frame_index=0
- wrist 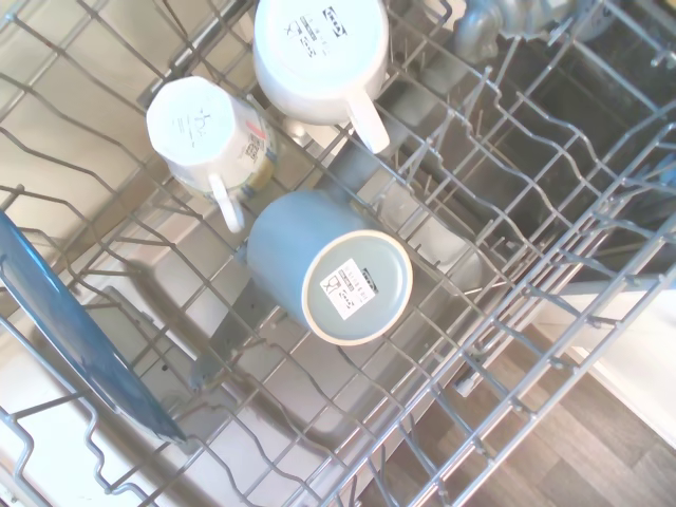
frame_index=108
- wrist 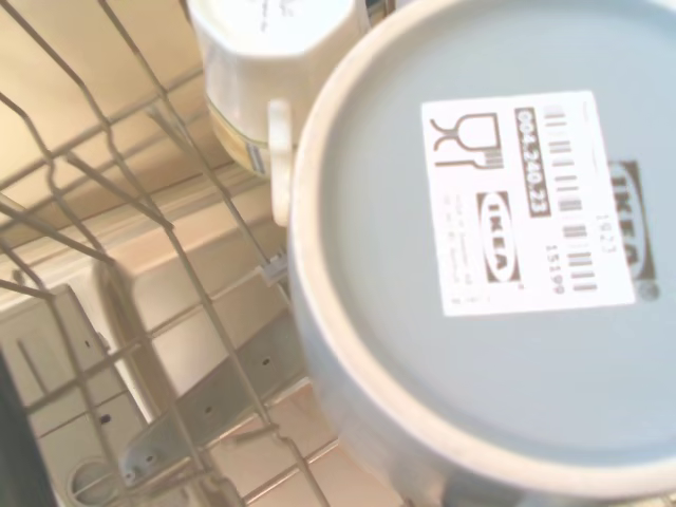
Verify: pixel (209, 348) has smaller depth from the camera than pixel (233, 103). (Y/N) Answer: N.
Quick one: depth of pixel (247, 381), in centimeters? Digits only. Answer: 27.3
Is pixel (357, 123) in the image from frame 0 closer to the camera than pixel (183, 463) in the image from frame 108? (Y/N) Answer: N.
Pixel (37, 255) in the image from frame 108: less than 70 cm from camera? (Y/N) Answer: Y.
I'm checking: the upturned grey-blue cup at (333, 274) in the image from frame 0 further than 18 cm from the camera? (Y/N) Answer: Y.
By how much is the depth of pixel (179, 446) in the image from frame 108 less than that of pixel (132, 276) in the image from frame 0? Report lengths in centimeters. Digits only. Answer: 44.0
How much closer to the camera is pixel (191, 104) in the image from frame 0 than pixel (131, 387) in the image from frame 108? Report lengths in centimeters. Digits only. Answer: 11.4
